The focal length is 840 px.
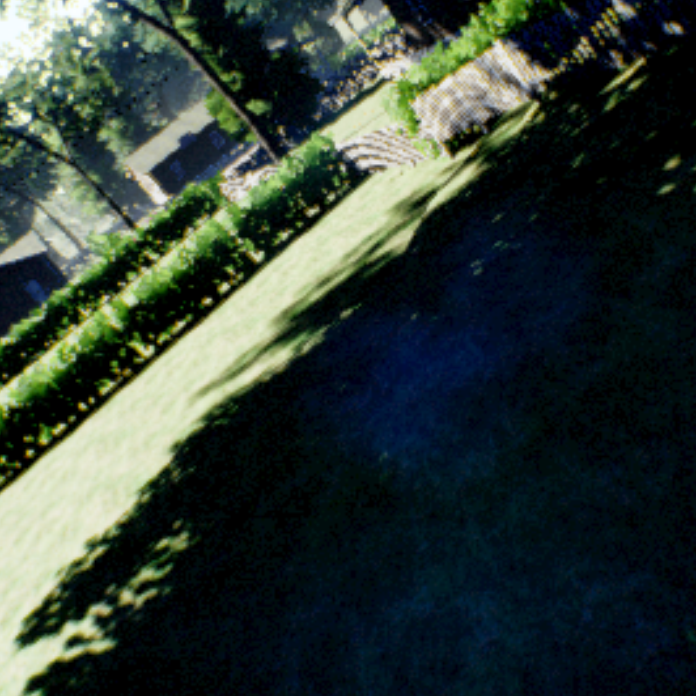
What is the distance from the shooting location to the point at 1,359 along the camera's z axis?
160 feet

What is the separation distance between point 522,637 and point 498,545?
1026 millimetres

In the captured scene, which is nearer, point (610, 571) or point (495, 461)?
point (610, 571)

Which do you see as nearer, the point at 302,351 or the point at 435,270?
the point at 435,270

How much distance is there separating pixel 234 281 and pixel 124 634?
1679cm

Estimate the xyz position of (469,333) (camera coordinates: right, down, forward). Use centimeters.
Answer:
(151, -20, 1038)

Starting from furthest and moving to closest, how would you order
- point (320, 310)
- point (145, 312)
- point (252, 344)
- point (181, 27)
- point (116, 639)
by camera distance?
point (181, 27)
point (145, 312)
point (252, 344)
point (320, 310)
point (116, 639)

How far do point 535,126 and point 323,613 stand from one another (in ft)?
30.8

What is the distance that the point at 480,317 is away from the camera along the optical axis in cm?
1055

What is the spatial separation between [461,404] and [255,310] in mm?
12830

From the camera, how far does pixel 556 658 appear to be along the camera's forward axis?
618cm

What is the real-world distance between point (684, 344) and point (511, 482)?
1.97m

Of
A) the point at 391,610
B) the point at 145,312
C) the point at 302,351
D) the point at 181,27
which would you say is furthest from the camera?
the point at 181,27

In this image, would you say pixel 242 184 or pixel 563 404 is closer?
pixel 563 404

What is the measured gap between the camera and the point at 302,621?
28.7ft

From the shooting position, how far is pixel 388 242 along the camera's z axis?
18274 mm

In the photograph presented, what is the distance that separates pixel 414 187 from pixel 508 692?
16.1 meters

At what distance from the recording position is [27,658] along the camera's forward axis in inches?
507

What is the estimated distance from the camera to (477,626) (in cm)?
697

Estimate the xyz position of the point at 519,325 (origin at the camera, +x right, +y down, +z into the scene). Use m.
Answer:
(1.97, -0.28, 9.59)

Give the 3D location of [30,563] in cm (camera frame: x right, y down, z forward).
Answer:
(-604, 403, 1663)

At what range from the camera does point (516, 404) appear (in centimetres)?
851

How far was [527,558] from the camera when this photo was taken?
23.2ft
